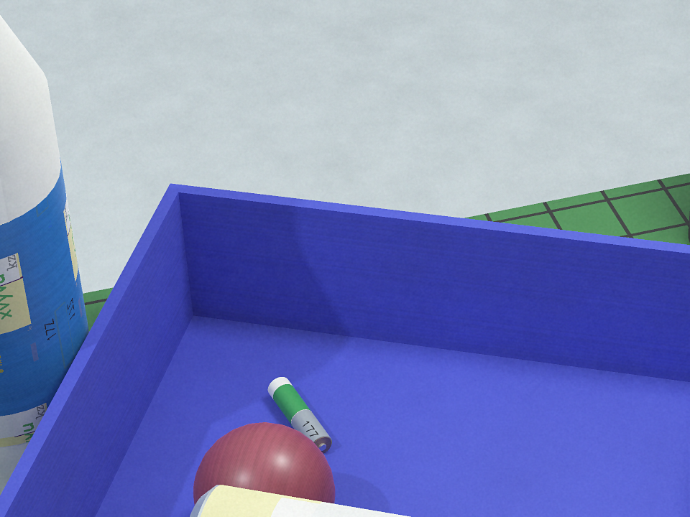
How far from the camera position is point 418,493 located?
0.82m

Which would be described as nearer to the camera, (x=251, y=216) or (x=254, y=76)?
(x=251, y=216)

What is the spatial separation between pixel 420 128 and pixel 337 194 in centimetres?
15.2

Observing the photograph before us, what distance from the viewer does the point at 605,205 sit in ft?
3.22

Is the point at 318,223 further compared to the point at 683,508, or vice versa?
the point at 318,223

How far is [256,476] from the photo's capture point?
763 mm

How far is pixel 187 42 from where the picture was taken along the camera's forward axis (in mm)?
2376

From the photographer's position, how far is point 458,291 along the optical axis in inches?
34.35

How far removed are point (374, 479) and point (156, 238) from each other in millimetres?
141

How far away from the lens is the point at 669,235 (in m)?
0.96

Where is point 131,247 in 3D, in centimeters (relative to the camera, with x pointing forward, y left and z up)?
(206.2, 22.4, 1.2)

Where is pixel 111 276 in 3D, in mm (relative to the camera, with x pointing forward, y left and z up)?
(2026, 241, -18)

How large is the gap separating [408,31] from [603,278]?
155.0 cm

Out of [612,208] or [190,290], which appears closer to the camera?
[190,290]

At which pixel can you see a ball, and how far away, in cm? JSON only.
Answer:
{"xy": [267, 464], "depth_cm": 76.5}

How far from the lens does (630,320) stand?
0.86m

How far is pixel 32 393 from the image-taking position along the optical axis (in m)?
0.79

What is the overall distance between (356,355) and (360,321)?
1.6 cm
